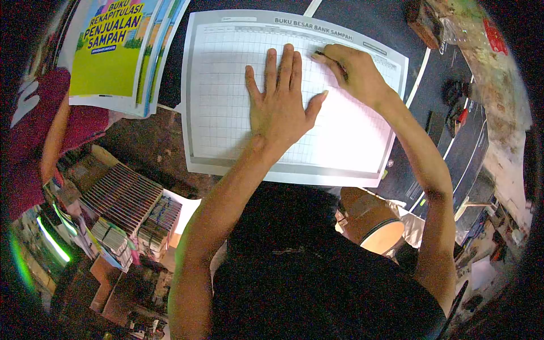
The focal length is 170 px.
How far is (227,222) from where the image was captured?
0.826 ft

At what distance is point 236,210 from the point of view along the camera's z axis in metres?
0.26

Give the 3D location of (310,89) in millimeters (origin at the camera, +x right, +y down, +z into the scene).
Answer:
(68, -138, 272)

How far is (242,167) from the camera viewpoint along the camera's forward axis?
10.40 inches

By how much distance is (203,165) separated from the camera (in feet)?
1.09

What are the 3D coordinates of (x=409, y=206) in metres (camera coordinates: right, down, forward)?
(0.449, 0.120, 0.427)

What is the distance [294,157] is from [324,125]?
0.276 ft

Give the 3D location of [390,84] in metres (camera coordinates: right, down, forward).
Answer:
(0.244, -0.175, 0.262)

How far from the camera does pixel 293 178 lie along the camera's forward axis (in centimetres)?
35.7

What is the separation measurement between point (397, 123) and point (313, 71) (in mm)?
166

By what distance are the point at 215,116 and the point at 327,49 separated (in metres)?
0.21

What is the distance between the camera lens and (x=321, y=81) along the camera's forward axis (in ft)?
0.87

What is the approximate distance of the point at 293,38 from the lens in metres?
0.23

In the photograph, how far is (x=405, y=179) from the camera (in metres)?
0.37

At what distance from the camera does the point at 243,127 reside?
0.968ft
